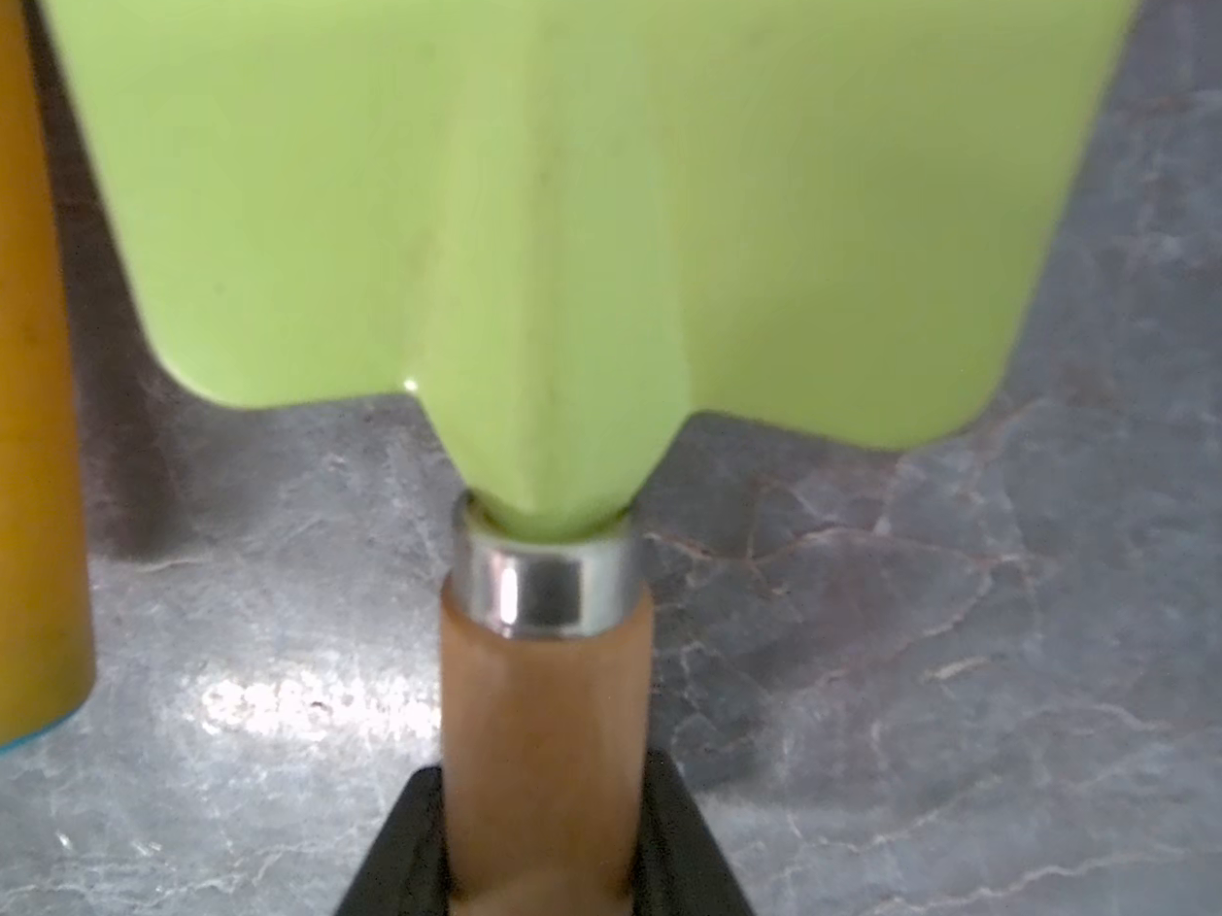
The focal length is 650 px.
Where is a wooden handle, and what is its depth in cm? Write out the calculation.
Location: (518, 842)
Edge pixels: (445, 815), (638, 815)
Apparent span = 638 - 445 = 193 px
Physical span ≈ 2.1 cm
Depth = focal length * physical span / apparent span = 650 * 2.1 / 193 = 7.1 cm
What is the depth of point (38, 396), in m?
0.077
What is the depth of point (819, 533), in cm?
8.7
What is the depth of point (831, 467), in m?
0.085
